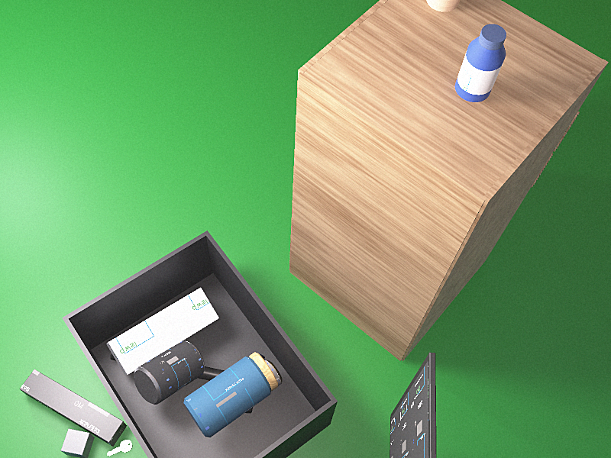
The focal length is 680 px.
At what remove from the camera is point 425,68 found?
2.980 ft

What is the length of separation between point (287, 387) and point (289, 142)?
0.58m

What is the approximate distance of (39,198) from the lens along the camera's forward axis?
58.95 inches

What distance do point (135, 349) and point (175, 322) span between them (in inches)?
3.40

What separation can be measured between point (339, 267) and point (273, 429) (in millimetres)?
331

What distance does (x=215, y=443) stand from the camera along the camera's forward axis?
1.26m

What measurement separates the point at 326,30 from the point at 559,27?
62.3cm

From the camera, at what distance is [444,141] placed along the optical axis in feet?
2.79

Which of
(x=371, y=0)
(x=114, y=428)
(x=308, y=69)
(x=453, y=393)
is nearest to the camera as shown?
(x=308, y=69)

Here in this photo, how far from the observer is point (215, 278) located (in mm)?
1418

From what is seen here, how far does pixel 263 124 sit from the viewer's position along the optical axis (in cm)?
161.9

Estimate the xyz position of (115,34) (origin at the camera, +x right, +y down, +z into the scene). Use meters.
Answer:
(-0.485, -0.497, 1.737)

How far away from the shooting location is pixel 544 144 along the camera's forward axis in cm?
93.0

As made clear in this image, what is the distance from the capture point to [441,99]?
88.4 centimetres

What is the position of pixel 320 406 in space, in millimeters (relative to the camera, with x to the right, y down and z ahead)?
(27, 323, 1235)

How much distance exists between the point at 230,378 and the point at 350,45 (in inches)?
23.20

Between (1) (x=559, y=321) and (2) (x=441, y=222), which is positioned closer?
(2) (x=441, y=222)

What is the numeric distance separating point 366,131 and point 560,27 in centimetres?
118.1

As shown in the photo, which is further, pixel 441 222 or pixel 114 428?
pixel 114 428

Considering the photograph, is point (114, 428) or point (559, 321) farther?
point (559, 321)

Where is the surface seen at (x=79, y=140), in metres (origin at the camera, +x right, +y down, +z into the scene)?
(-0.523, -0.206, 1.576)

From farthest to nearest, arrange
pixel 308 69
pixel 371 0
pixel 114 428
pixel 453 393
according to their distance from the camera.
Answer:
pixel 371 0
pixel 453 393
pixel 114 428
pixel 308 69

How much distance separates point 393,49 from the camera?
922 mm
